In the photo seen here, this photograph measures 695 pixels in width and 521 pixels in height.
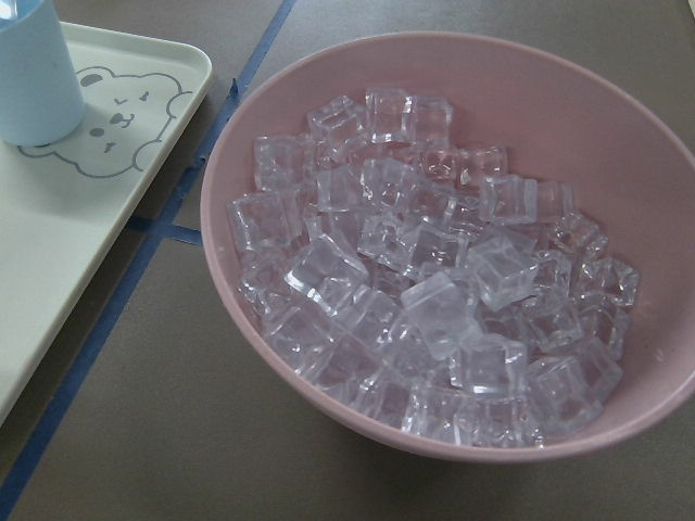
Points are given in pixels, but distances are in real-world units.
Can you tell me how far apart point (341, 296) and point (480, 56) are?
0.143 metres

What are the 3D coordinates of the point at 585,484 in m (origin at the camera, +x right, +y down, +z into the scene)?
(0.108, 0.101, 0.229)

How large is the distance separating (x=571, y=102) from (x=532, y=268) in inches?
3.48

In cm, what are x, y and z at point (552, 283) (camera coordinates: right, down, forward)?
(9.0, 0.9, 22.3)

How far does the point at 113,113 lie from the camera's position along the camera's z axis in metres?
0.345

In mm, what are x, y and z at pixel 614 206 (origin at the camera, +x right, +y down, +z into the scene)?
(128, -27, 243)

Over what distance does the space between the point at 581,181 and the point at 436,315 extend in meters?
0.114

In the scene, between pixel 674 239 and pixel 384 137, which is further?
pixel 384 137

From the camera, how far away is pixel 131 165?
32.0cm

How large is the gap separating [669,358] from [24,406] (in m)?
0.281

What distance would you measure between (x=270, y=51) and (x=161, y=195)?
0.156 metres

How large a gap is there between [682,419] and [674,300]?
8.0cm

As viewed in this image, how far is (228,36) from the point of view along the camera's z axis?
39.7cm

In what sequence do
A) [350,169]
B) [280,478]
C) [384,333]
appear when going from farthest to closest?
1. [350,169]
2. [280,478]
3. [384,333]

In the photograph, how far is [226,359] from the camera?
25.5 cm

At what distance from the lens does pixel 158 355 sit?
0.835 feet

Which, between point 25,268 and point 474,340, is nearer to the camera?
point 474,340

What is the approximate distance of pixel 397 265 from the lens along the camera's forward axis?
22.4 cm

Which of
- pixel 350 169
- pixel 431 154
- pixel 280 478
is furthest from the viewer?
pixel 431 154

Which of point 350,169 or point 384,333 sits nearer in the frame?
point 384,333

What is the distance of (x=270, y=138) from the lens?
0.745ft

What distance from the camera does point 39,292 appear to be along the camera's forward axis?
0.270 metres

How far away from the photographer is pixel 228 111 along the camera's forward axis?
0.352m
